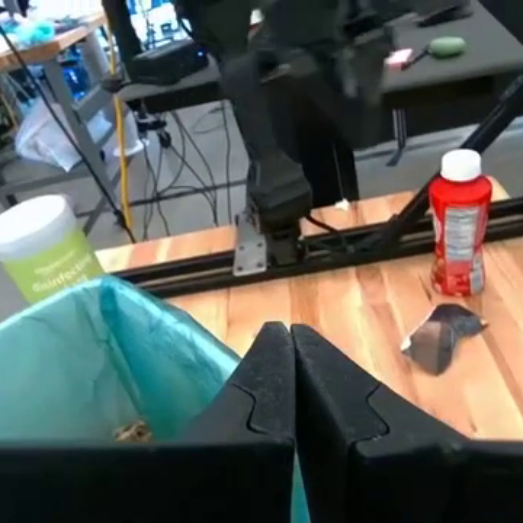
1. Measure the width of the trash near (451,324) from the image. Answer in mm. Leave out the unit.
47
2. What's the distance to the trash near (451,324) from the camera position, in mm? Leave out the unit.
551
